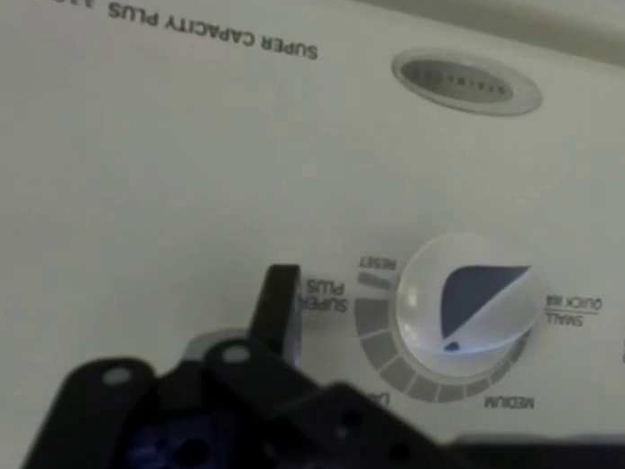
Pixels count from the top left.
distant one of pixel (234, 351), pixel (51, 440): pixel (234, 351)
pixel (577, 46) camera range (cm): 22.9
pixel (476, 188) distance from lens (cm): 18.5
